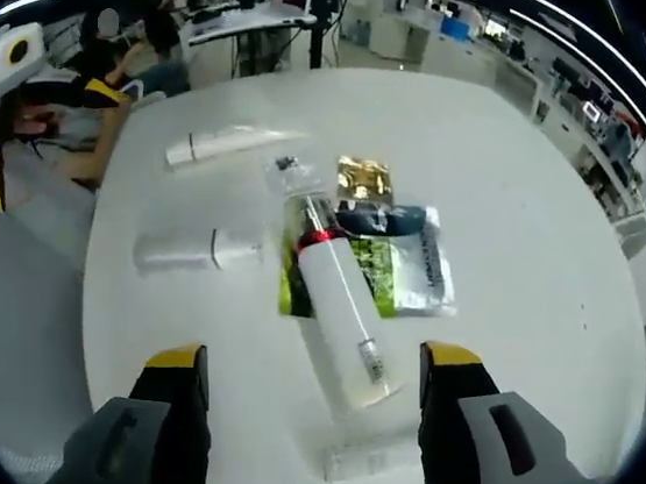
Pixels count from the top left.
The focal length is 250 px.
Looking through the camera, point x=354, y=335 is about 5.8 inches away.
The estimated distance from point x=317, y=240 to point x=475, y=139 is 15.9 inches.
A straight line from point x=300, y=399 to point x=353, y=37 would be 175.1 inches long.
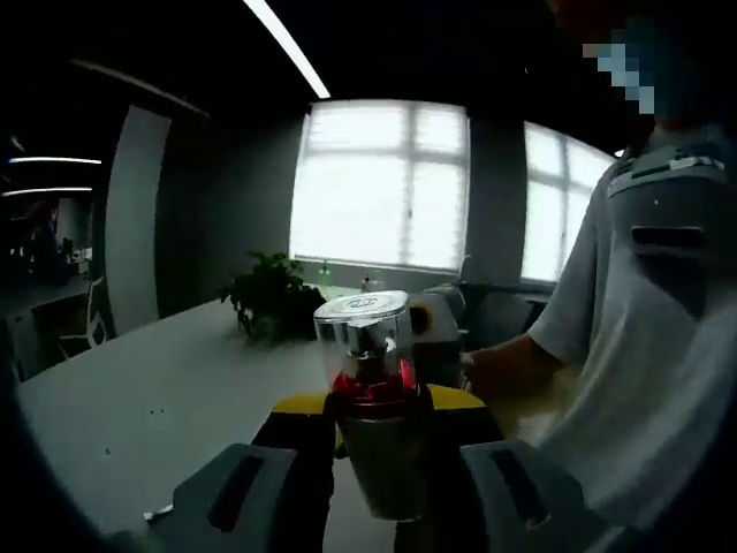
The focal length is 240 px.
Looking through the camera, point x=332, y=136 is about 88.6 inches away.
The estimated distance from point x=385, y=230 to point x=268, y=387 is 77.1 inches.
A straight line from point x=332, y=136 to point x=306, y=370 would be 92.5 inches long.
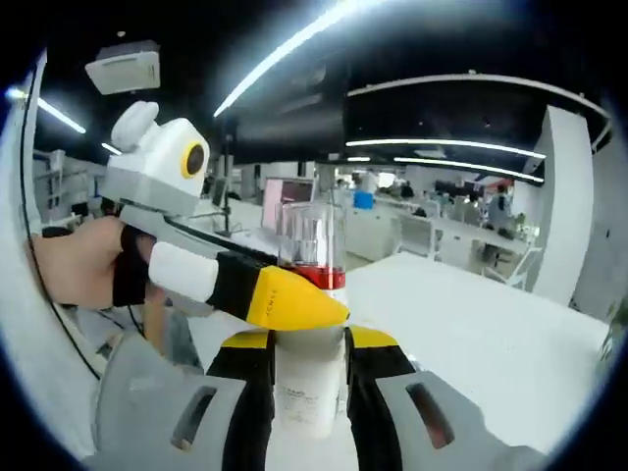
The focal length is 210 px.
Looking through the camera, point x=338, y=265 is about 4.3 inches away.
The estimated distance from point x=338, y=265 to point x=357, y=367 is 2.2 inches.
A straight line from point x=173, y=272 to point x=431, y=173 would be 221.0 inches long.
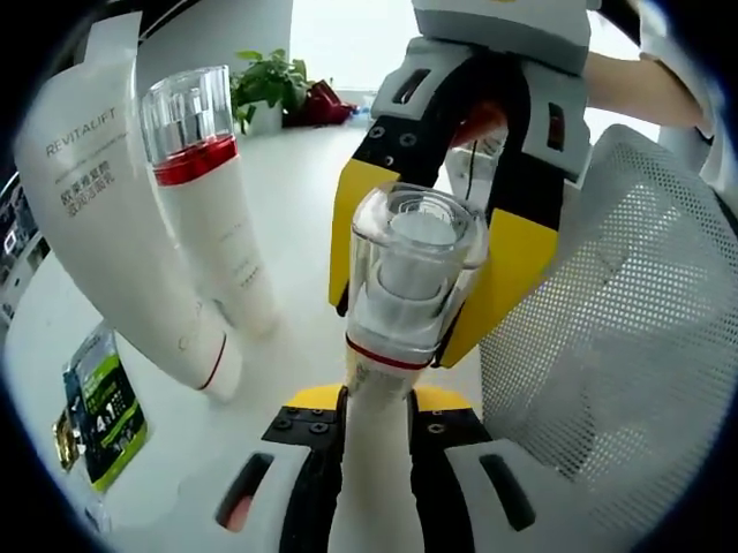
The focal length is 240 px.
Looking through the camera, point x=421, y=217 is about 2.2 inches away.
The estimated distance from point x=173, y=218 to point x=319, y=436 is 4.3 inches.
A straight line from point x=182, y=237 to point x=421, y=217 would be 4.2 inches long.
